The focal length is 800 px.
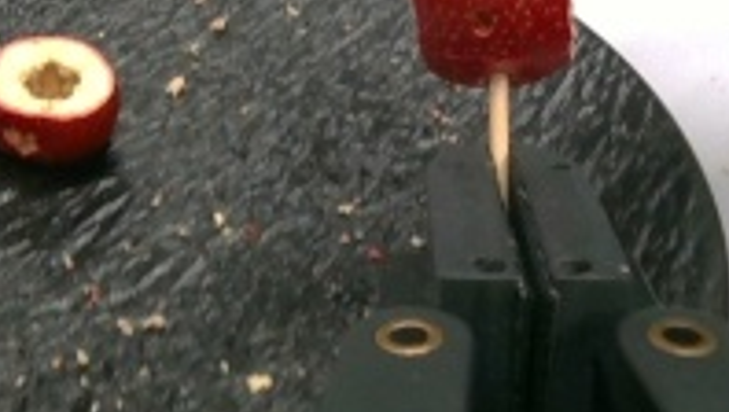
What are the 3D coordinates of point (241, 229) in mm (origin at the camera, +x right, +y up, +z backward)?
(-28, -5, -186)

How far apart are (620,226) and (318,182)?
75 millimetres

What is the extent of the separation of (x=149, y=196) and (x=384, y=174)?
57 millimetres

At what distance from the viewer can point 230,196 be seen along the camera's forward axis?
19.2cm

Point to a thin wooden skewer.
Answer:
(498, 126)

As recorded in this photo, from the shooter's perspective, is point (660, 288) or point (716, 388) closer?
point (716, 388)

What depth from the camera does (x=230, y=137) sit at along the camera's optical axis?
0.671ft

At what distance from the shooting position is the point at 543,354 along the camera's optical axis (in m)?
0.079

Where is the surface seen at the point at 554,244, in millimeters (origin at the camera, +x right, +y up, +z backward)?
(20, -4, -82)

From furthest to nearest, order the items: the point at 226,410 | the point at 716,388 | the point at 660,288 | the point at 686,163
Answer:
the point at 686,163 → the point at 660,288 → the point at 226,410 → the point at 716,388

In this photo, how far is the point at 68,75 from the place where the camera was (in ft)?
0.617

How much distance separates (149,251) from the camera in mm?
179

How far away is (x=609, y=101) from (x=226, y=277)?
11.5cm

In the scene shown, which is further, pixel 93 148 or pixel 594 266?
pixel 93 148

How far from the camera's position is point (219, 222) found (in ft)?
0.612

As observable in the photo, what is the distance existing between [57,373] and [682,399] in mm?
124

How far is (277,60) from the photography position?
22.5 centimetres

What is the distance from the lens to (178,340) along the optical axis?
165 mm

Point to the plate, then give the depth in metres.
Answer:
(189, 332), 0.167 metres
